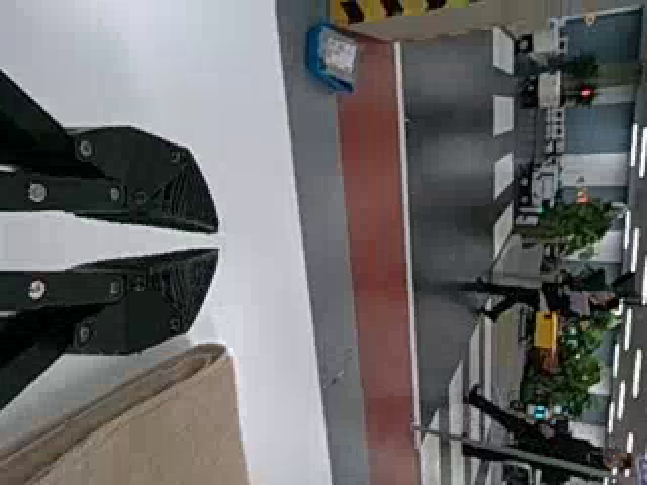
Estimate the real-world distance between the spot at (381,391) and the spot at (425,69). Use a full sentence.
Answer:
A straight line from the spot at (381,391) to the spot at (425,69) would be 2.51 m long.
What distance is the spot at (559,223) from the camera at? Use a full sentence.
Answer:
The camera is separated from the spot at (559,223) by 8.33 m.
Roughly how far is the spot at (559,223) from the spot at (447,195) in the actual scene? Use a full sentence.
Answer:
The Euclidean distance from the spot at (559,223) to the spot at (447,195) measures 5.41 m.
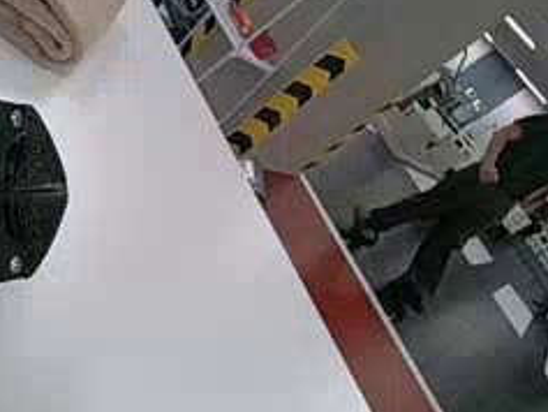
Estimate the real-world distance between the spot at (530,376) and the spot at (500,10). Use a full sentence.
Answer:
A straight line from the spot at (530,376) to the spot at (500,10) would be 4.05 m long.
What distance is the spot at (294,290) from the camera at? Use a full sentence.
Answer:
The camera is separated from the spot at (294,290) by 0.47 m.
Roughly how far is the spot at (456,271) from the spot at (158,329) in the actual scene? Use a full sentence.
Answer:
The Euclidean distance from the spot at (456,271) to the spot at (158,329) measures 5.56 m.
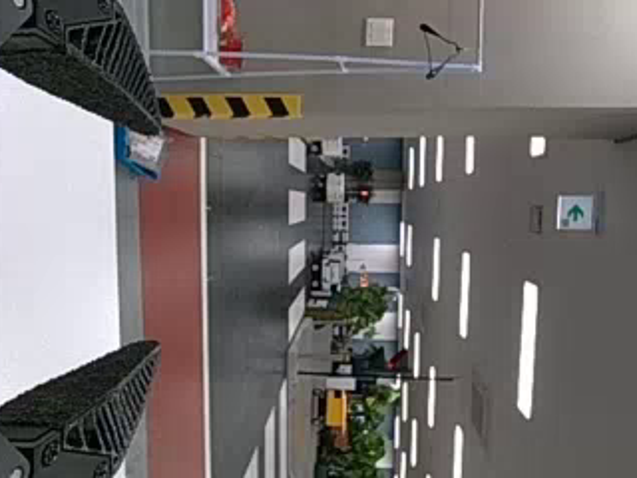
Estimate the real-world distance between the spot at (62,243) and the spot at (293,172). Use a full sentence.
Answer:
A straight line from the spot at (62,243) to the spot at (293,172) would be 6.90 m long.
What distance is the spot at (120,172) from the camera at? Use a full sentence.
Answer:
The camera is separated from the spot at (120,172) by 2.10 m.
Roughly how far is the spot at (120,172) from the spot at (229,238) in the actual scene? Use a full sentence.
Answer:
The Euclidean distance from the spot at (120,172) to the spot at (229,238) measures 1.86 m.
